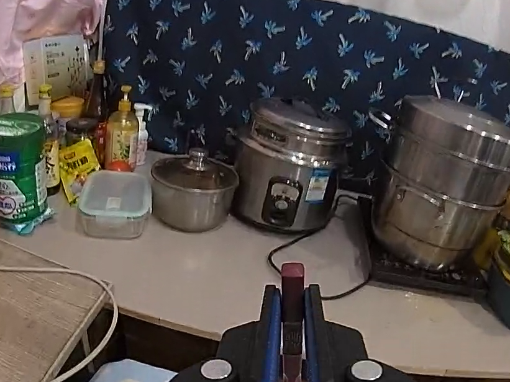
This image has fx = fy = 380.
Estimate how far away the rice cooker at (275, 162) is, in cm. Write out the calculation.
Physical size: about 22.1 cm
Edges: (237, 156), (338, 173)
Size in the image = sqrt((338 - 237)^2 + (173 - 156)^2) = 102 px
Depth = focal length * physical size / size in the image = 380 * 22.1 / 102 = 82.3 cm
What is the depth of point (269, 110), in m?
0.772
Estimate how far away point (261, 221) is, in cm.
82.0
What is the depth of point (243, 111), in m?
1.029
